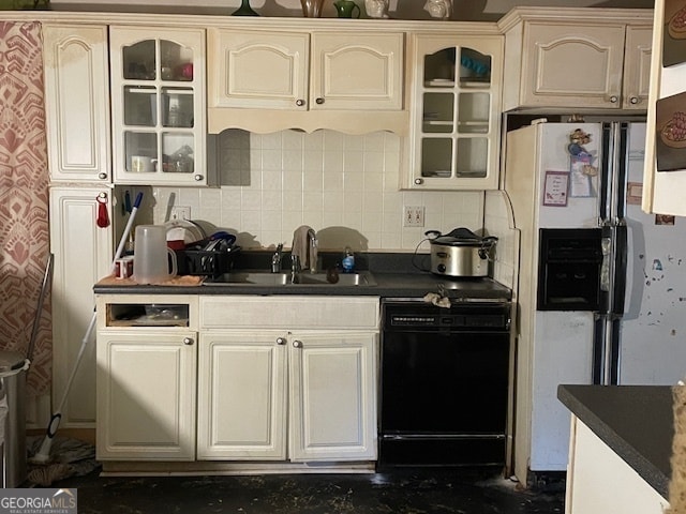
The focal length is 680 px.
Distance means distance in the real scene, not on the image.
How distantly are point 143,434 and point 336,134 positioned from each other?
1727 millimetres

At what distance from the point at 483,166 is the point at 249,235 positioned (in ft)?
4.10

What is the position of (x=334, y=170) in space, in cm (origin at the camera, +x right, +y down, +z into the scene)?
(-4, -45, 354)

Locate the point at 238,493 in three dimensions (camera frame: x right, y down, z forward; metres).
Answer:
(-0.44, 1.00, 2.88)

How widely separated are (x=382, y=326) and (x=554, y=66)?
1.34 meters

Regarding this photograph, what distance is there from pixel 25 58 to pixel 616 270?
109 inches

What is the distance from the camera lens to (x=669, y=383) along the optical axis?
2.86 m

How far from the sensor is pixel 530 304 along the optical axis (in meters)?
2.87

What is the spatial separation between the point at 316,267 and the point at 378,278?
35 centimetres

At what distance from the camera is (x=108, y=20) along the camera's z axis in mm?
3088

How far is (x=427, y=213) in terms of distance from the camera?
3580 millimetres

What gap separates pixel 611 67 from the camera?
292 cm

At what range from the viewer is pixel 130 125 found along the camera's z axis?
3.15 m

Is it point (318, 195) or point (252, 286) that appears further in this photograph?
point (318, 195)

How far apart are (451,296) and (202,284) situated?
1098 mm

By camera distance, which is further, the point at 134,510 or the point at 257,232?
the point at 257,232

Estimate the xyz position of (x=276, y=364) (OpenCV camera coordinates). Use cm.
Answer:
(-29, 47, 298)

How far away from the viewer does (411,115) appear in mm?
3168

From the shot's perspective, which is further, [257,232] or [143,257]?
[257,232]

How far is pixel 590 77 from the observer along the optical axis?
9.58 ft

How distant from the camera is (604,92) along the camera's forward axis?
2930 mm
